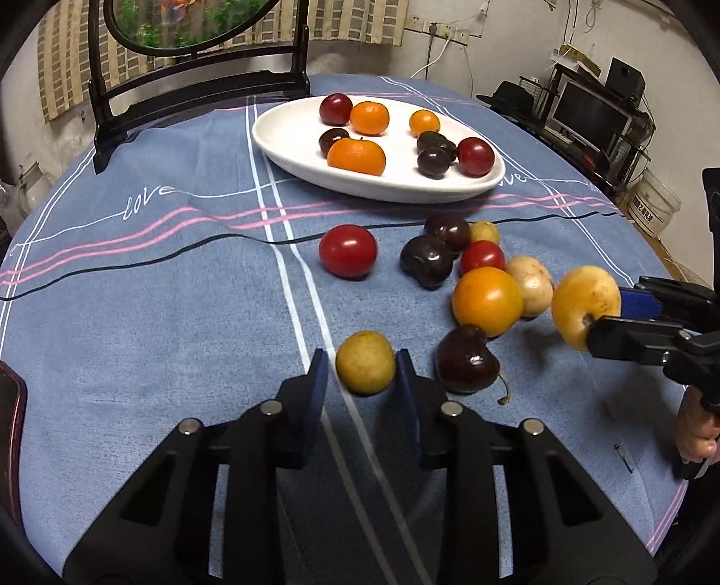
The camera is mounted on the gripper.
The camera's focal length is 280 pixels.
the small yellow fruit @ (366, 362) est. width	2.5 cm
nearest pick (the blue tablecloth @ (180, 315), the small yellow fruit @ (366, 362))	the small yellow fruit
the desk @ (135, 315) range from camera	12.4 cm
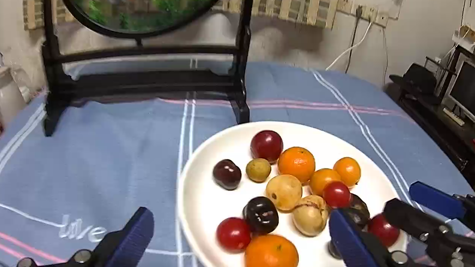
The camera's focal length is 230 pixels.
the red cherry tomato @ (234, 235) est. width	2.9 cm
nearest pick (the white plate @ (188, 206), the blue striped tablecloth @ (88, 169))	the white plate
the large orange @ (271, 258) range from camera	16.1 cm
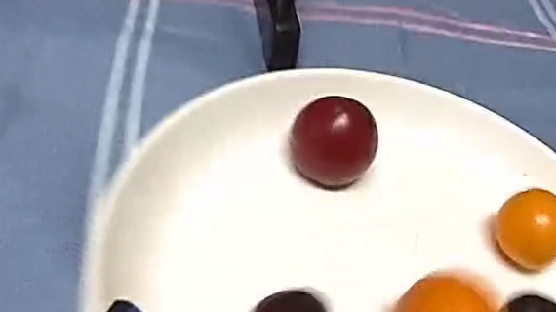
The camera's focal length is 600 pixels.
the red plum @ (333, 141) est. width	4.1 cm
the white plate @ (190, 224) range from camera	24.3 cm
